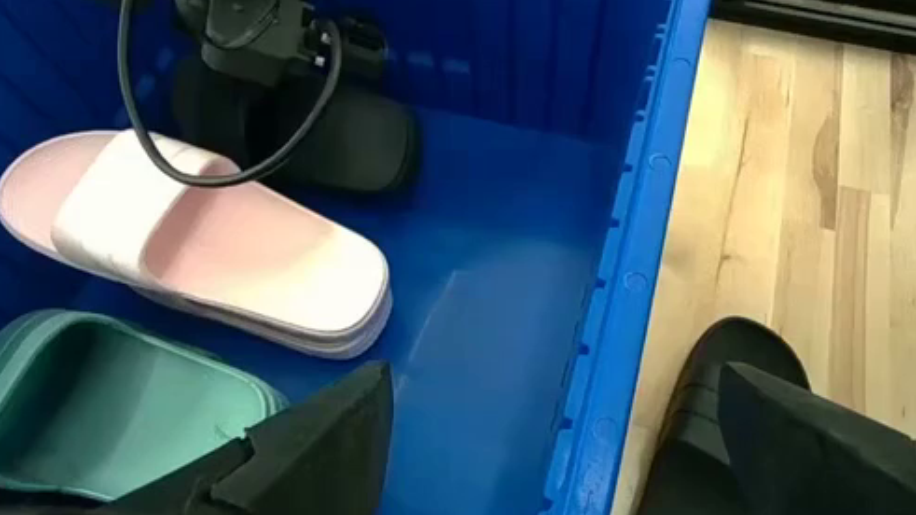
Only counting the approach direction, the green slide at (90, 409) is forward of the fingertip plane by 20 centimetres.
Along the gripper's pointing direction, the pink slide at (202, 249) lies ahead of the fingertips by 28 centimetres.
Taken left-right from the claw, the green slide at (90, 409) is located 25 centimetres to the left.
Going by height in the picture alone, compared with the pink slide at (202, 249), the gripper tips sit lower.
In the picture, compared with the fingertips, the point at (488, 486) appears lower.
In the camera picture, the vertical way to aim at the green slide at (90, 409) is down.
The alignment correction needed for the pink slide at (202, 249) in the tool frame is 21 centimetres to the left and 6 centimetres down.
